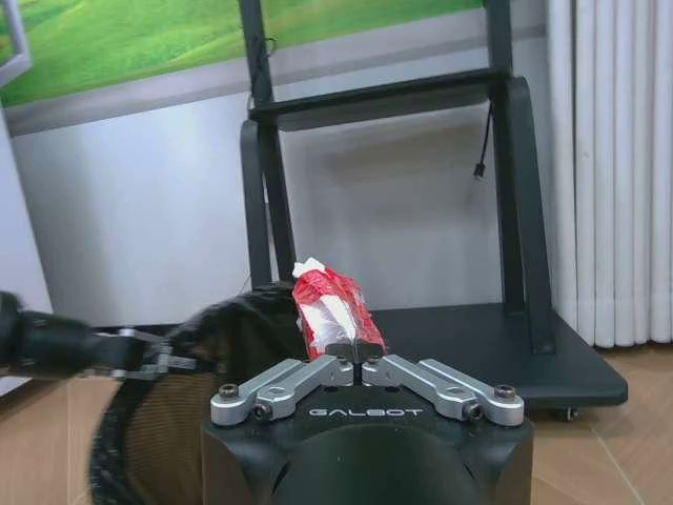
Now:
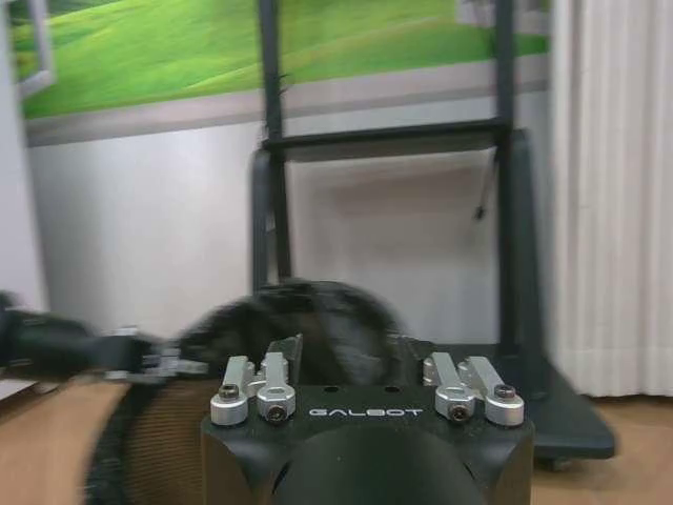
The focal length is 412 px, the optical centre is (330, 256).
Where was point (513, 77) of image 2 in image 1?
[507, 23]
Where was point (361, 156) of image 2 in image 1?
[353, 119]
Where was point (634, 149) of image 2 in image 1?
[638, 91]
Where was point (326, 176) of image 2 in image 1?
[319, 143]
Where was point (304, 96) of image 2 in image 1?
[290, 60]
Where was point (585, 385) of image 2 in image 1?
[593, 336]
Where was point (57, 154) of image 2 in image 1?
[43, 141]
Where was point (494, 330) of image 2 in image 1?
[499, 289]
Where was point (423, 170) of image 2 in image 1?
[418, 131]
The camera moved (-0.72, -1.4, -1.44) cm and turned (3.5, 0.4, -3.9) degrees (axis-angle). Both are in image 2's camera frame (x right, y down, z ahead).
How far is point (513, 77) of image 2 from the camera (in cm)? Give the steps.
Match in image 1: (507, 23)
Lens distortion: small
Corrected for the turn = (507, 23) rotated by (-3.5, -0.4, 3.9) degrees = (512, 68)
Disparity in y = 68 - 77 = -9 px, too small to triangulate
Estimated depth ≈ 86.1 cm
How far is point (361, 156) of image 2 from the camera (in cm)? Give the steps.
Match in image 1: (353, 119)
Lens distortion: small
Corrected for the turn = (353, 119) rotated by (-3.5, -0.4, 3.9) degrees = (358, 148)
Disparity in y = 148 - 156 = -8 px, too small to triangulate
Estimated depth ≈ 96.8 cm
